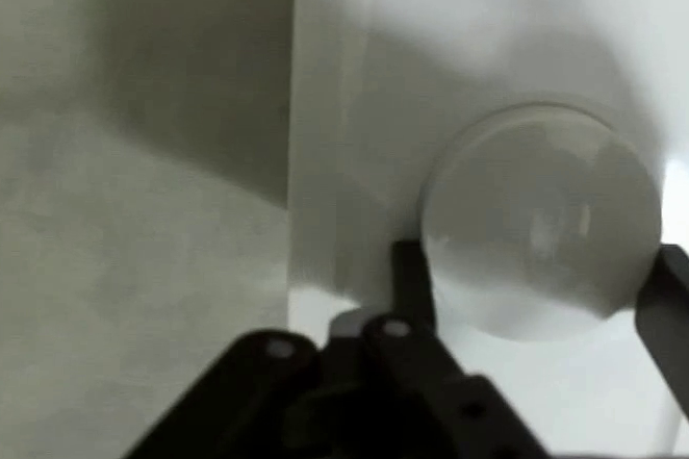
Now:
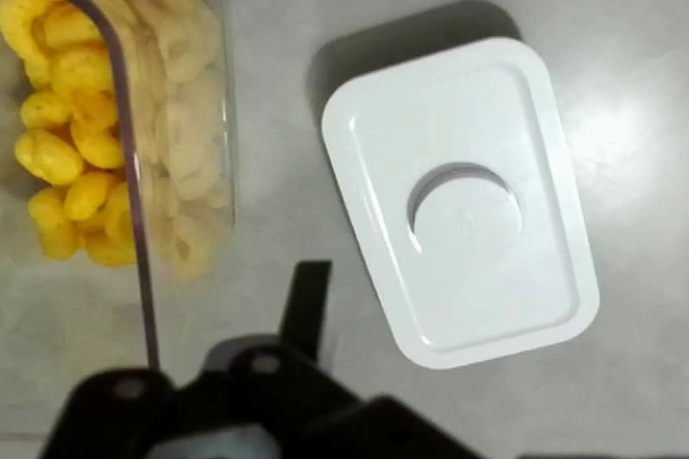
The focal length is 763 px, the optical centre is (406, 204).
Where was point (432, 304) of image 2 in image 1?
out of view
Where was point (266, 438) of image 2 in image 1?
on the gripper
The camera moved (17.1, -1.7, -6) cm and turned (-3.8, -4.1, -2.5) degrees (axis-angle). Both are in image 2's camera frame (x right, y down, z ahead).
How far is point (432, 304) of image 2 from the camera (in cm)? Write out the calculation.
Same point in image 1: out of view, so can't triangulate
Depth ~ 42.0 cm
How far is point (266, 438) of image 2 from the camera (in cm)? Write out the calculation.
Same point in image 1: it moves with the camera, so can't triangulate
Depth ~ 10.9 cm
